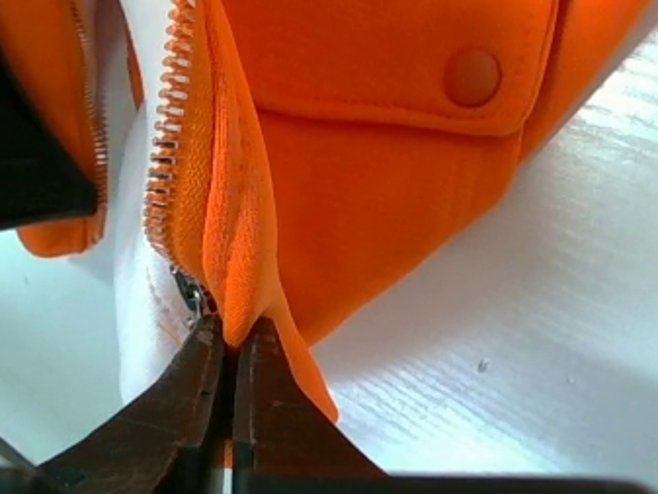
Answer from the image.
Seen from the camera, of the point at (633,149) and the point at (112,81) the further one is the point at (112,81).
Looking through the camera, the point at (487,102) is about 0.21 m away.
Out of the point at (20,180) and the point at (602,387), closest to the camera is the point at (602,387).
